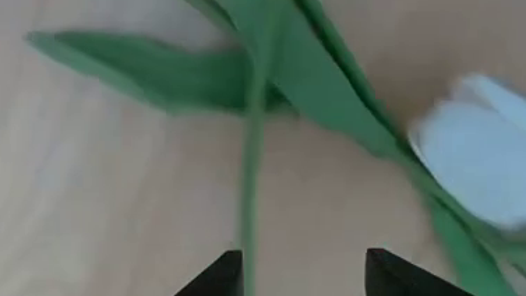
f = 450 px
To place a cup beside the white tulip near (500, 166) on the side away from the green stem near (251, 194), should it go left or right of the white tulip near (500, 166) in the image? Right.
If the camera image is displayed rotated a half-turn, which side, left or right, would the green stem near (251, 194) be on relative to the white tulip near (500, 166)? Right.
